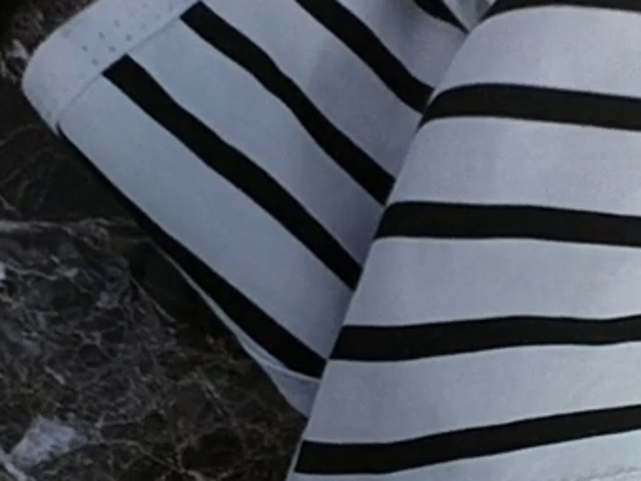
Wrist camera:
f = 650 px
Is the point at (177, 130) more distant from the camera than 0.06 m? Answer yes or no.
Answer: Yes.
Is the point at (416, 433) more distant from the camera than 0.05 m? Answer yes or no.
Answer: Yes.
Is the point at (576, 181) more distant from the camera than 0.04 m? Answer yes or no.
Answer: Yes.
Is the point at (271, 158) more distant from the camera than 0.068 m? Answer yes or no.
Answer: Yes.
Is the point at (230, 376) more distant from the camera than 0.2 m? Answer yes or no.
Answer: No.
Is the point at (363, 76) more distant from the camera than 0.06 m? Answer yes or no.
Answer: Yes.
